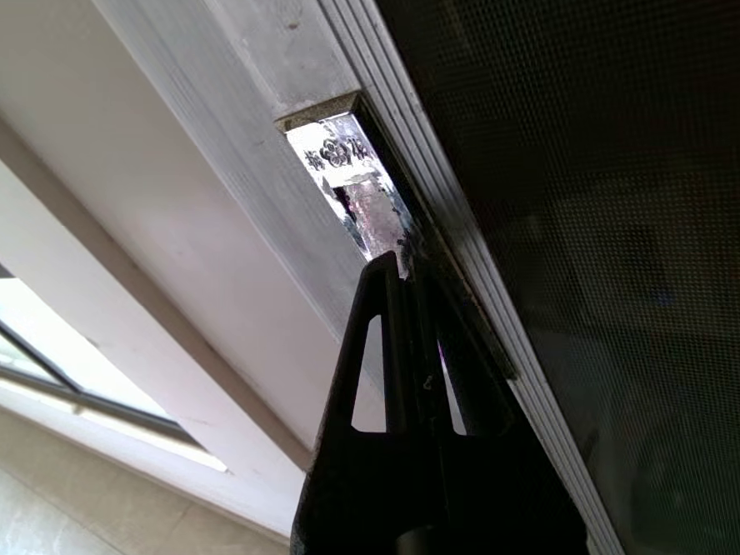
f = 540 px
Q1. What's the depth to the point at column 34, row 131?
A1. about 60.8 cm

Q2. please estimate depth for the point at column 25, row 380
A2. about 241.5 cm

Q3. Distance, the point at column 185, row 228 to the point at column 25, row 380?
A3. about 233.7 cm

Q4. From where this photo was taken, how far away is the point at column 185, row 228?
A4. about 59.9 cm

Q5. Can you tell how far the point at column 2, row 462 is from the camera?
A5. about 293.2 cm

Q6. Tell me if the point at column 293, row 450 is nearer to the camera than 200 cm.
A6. yes

